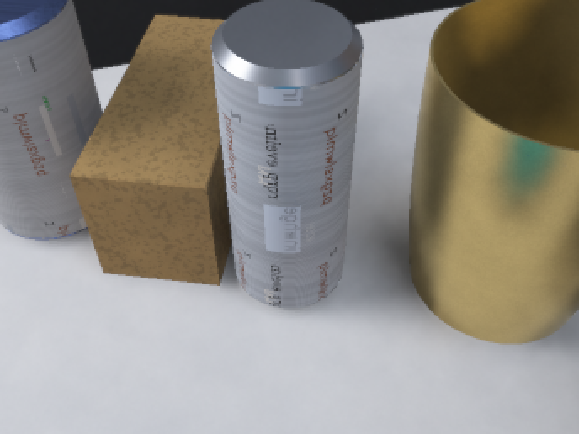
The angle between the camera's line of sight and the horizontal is 48°.
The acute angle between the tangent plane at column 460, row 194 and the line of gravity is 2°.
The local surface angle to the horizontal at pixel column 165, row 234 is 90°.
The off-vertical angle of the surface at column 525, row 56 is 1°.
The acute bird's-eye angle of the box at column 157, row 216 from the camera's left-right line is 82°.
